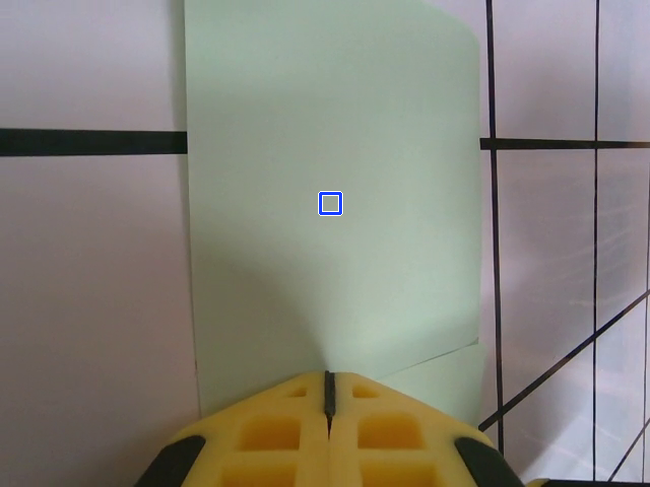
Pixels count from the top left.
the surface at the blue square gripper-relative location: right 0 millimeters, up 39 millimeters, forward 20 millimeters
